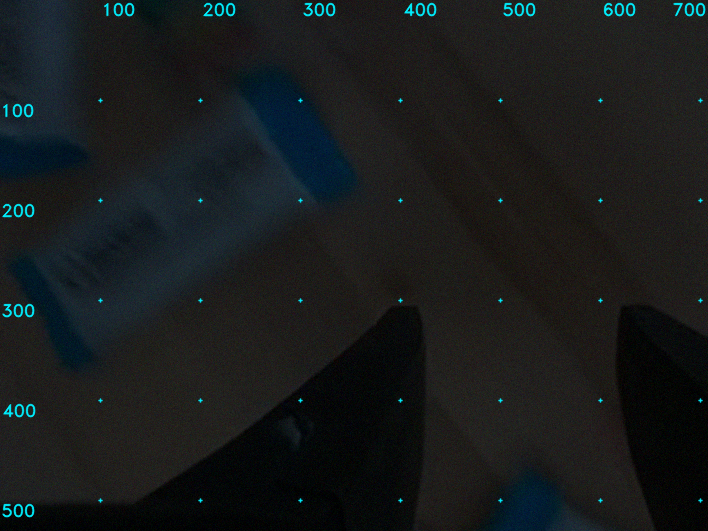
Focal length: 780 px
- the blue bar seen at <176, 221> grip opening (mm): 30
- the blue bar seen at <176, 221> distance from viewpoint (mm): 186
